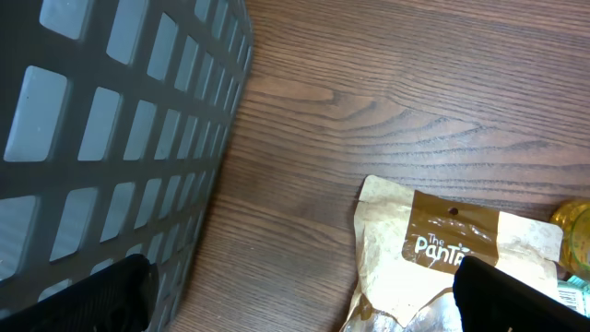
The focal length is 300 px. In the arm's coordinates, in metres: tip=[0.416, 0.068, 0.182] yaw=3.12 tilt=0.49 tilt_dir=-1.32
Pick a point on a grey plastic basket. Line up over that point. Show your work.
Grey plastic basket: at (125, 69)
Where the gripper would land: (322, 206)
Gap right in the image ≈ -0.077 m
Gap up in the image ≈ 0.075 m
Image right, in the arm's axes = (cos(yaw), sin(yaw)) = (cos(3.12), sin(3.12)) = (-1.000, 0.022)
Image up, in the arm's axes = (-sin(yaw), cos(yaw)) = (-0.022, -1.000)
Move = gap right × image right + gap up × image up = -0.077 × (-1.000, 0.022) + 0.075 × (-0.022, -1.000) = (0.075, -0.077) m
Target = tip + move = (0.416, 0.068) + (0.075, -0.077) = (0.491, -0.009) m
Distance to move = √(0.075² + (-0.077)²) = 0.107 m
Already lined up (within 0.02 m)? 0.107 ≥ 0.02, so no
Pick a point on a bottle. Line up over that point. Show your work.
Bottle: at (570, 217)
Where the gripper would land: (322, 206)
Gap right in the image ≈ 0.193 m
Gap up in the image ≈ -0.001 m
Image right, in the arm's axes = (cos(yaw), sin(yaw)) = (cos(3.12), sin(3.12)) = (-1.000, 0.022)
Image up, in the arm's axes = (-sin(yaw), cos(yaw)) = (-0.022, -1.000)
Move = gap right × image right + gap up × image up = 0.193 × (-1.000, 0.022) + (-0.001) × (-0.022, -1.000) = (-0.193, 0.005) m
Target = tip + move = (0.416, 0.068) + (-0.193, 0.005) = (0.223, 0.073) m
Distance to move = √((-0.193)² + 0.005²) = 0.193 m
Already lined up (within 0.02 m)? 0.193 ≥ 0.02, so no
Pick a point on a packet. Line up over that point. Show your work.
Packet: at (418, 231)
Where the gripper would land: (322, 206)
Gap right in the image ≈ 0.079 m
Gap up in the image ≈ -0.014 m
Image right, in the arm's axes = (cos(yaw), sin(yaw)) = (cos(3.12), sin(3.12)) = (-1.000, 0.022)
Image up, in the arm's axes = (-sin(yaw), cos(yaw)) = (-0.022, -1.000)
Move = gap right × image right + gap up × image up = 0.079 × (-1.000, 0.022) + (-0.014) × (-0.022, -1.000) = (-0.079, 0.016) m
Target = tip + move = (0.416, 0.068) + (-0.079, 0.016) = (0.337, 0.084) m
Distance to move = √((-0.079)² + 0.016²) = 0.081 m
Already lined up (within 0.02 m)? 0.081 ≥ 0.02, so no
